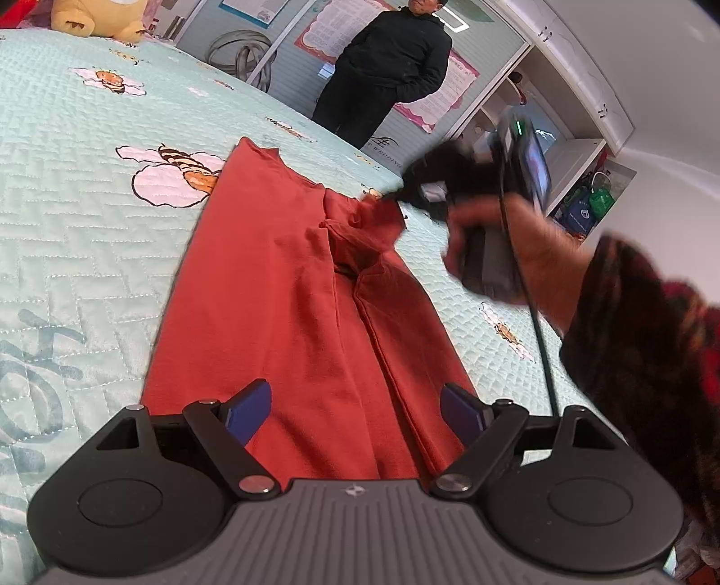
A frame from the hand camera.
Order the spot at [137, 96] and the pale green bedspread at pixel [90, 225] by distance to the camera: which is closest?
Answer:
Closer: the pale green bedspread at pixel [90, 225]
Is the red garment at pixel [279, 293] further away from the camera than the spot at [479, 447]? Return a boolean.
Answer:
True
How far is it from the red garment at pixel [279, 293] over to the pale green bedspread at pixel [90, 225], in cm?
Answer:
That's roughly 12.7 centimeters.
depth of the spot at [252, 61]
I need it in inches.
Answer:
Close to 65.7 inches.
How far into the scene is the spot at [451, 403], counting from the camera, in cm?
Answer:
Roughly 12.3 centimeters.
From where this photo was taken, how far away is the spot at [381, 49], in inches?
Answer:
It's about 49.3 inches away.
